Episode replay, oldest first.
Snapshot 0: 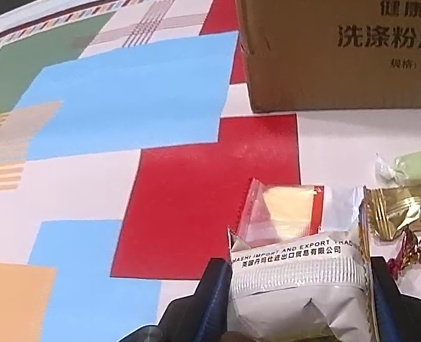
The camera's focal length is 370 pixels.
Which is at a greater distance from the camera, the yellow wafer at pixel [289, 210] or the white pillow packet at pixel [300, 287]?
yellow wafer
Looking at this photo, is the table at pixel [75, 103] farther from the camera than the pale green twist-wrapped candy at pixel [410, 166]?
yes
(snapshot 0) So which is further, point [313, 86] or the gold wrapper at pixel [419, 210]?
point [313, 86]
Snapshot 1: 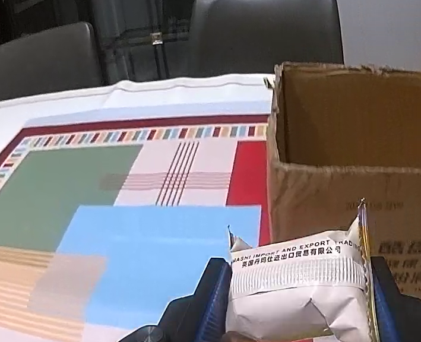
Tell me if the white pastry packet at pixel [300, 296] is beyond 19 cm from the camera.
no
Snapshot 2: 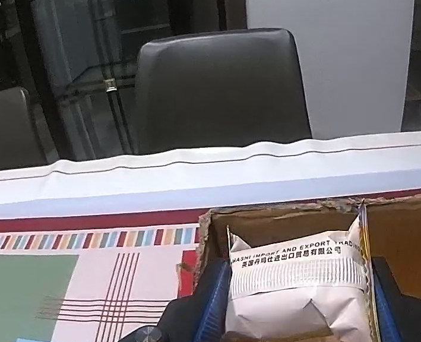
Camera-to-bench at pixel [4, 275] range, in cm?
40.6
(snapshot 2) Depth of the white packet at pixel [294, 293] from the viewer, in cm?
9.4
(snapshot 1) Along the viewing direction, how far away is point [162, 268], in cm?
33.0
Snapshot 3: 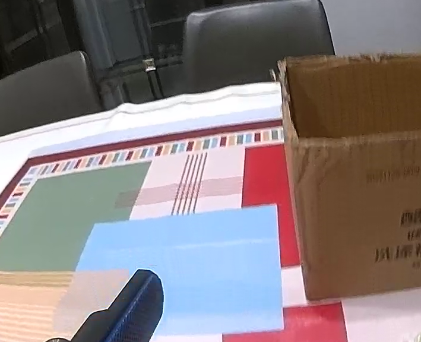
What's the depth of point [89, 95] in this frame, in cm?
80.5
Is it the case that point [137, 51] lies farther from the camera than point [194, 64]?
yes
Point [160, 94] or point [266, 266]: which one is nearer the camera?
point [266, 266]
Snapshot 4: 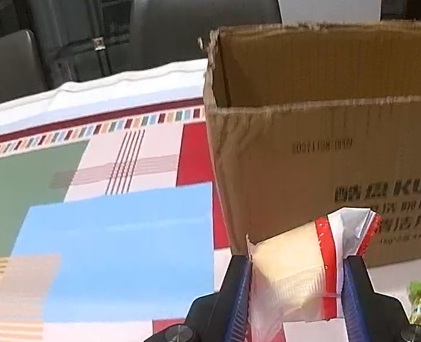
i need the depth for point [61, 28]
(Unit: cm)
142.5
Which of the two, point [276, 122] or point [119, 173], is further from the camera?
point [119, 173]
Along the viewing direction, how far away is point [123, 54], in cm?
150.3
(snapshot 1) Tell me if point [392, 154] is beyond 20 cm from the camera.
yes
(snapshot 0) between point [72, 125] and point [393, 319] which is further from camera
point [72, 125]
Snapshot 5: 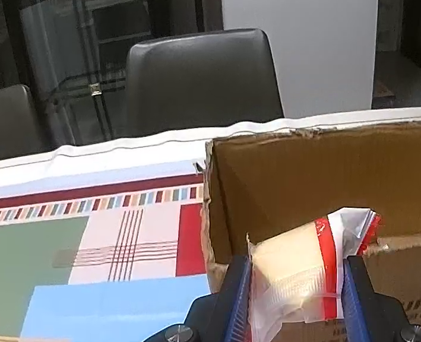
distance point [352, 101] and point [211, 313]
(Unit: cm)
146.7
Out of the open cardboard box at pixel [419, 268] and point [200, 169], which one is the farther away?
point [200, 169]
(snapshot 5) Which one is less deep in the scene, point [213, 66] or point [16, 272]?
point [16, 272]
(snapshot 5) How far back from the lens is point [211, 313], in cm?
8.6
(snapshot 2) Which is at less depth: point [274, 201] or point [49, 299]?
point [49, 299]
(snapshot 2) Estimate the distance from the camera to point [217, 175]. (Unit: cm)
50.6
